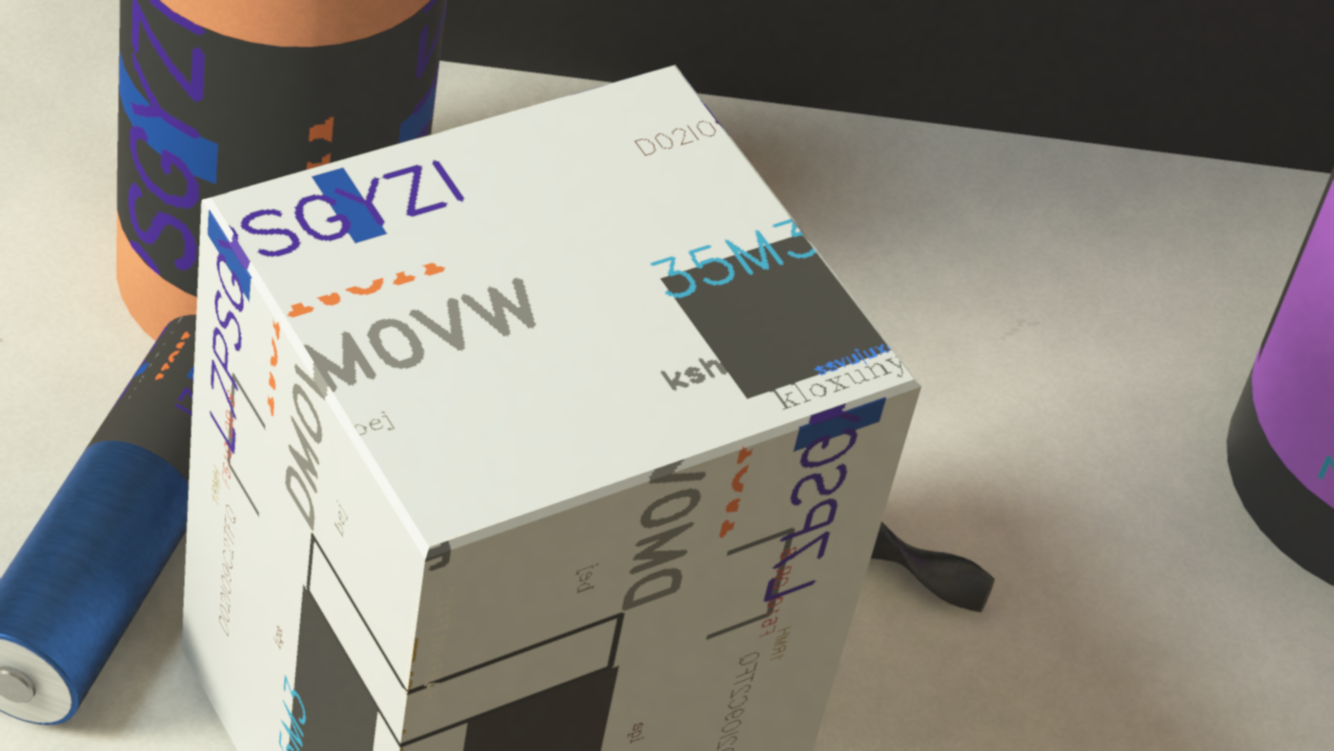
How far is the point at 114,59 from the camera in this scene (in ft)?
1.722

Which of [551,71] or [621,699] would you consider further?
[551,71]

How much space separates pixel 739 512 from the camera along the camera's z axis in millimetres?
376

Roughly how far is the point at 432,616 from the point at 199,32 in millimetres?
112

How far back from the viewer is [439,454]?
0.358 meters

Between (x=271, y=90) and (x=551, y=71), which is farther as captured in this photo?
(x=551, y=71)

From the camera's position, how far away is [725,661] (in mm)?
401

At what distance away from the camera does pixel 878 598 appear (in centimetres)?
47.1

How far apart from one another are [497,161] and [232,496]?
56 millimetres

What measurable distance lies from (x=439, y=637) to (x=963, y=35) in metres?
0.201

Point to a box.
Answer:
(531,443)

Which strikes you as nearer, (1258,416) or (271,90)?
(271,90)

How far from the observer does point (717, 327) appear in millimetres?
377

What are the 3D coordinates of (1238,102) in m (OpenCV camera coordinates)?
(0.096, -0.046, 0.537)

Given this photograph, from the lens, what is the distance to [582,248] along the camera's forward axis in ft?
1.257

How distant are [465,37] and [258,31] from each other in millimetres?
104

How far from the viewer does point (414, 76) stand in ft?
1.479

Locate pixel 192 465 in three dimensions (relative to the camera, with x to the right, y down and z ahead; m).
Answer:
(-0.062, 0.012, 0.416)
